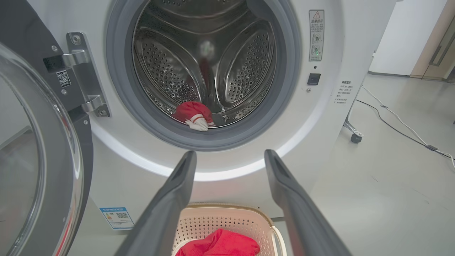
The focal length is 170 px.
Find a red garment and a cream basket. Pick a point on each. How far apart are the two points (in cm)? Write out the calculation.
Red garment: at (193, 110), depth ≈ 40.4 cm
Cream basket: at (244, 215), depth ≈ 43.6 cm
Gap across the image ≈ 28.7 cm
Depth gap = 43.6 − 40.4 = 3.2 cm
Distance = √(gap across the image² + depth gap²) = √(28.7² + 3.2²) = 28.9 cm
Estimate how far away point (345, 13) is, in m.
0.263
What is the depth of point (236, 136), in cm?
39.4
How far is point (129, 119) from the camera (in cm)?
34.8
